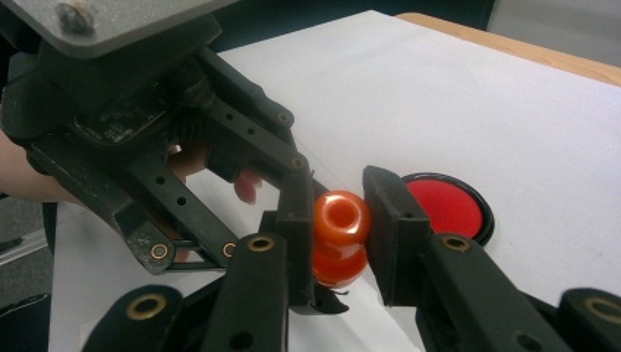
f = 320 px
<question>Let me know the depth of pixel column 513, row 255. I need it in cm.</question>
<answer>18.7 centimeters</answer>
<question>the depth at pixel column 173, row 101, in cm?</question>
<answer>11.3 centimeters</answer>
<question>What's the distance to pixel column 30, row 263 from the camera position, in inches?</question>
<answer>40.9 inches</answer>
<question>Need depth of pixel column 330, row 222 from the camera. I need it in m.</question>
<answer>0.086 meters</answer>
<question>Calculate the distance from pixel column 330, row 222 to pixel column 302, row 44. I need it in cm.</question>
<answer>42.5 centimeters</answer>
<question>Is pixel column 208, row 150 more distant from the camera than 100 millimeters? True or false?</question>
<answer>True</answer>
